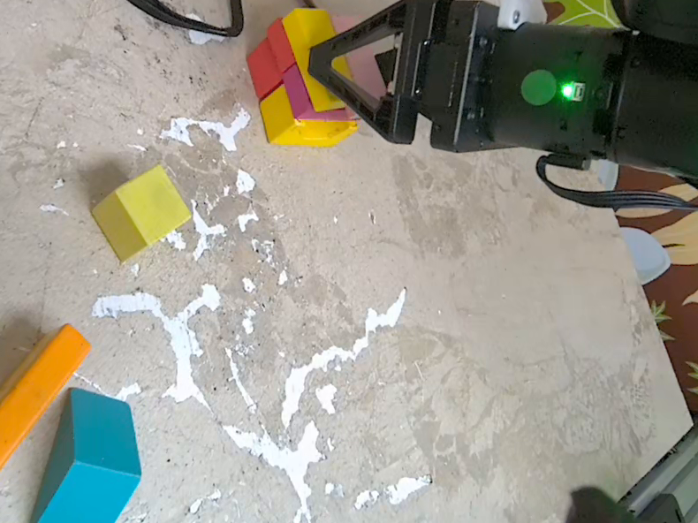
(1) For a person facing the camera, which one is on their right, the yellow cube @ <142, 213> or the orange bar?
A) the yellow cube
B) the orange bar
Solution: B
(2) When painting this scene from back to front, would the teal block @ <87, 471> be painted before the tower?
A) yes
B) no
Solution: B
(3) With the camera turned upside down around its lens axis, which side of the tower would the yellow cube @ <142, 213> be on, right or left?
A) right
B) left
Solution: A
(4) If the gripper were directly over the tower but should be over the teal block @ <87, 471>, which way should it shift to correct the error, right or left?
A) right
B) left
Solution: B
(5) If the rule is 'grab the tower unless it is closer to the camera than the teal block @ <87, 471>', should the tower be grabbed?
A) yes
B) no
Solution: A
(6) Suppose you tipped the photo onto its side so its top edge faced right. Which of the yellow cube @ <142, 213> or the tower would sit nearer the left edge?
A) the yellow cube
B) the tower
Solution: A
